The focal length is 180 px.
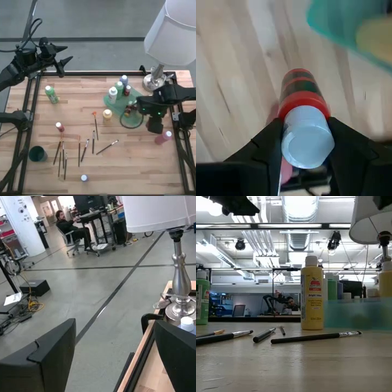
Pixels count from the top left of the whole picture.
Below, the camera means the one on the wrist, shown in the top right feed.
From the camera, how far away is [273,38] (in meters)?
0.277

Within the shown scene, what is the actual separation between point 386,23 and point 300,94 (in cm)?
12.9

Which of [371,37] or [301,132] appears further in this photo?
[371,37]

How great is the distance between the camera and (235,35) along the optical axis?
0.278 metres

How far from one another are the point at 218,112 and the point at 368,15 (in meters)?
0.301

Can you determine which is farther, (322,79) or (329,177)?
(329,177)

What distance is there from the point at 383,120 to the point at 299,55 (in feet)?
0.625

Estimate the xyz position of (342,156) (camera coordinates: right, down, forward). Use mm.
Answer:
(22, 27, 82)

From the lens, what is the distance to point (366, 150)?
2.65 inches

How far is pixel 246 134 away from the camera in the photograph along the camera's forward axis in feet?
1.143

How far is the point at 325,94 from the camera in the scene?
307 mm

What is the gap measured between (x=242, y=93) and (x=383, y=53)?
233 millimetres

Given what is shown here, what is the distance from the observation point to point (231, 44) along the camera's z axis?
0.284m

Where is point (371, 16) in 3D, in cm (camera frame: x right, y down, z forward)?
(11.2, -11.9, 25.6)

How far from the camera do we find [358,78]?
29.3cm

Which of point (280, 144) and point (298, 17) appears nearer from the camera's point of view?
point (280, 144)

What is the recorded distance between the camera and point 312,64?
0.289 m
